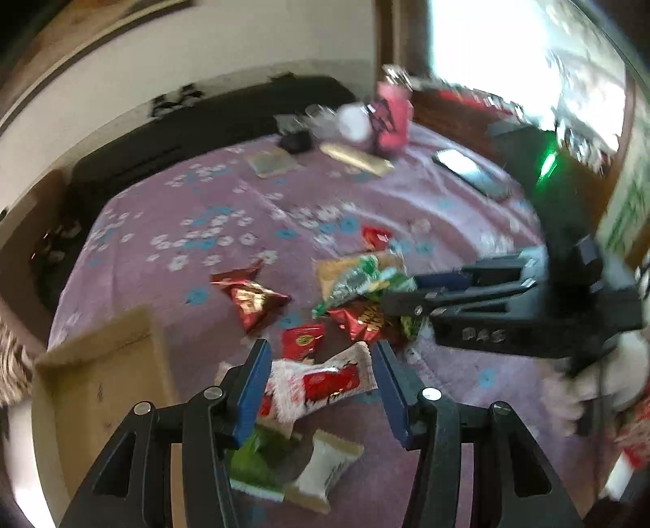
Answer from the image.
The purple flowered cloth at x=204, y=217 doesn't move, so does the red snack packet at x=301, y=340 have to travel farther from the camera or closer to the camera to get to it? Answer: Farther
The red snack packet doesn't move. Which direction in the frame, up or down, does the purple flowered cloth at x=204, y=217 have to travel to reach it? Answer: Down
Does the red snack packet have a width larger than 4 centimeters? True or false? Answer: False
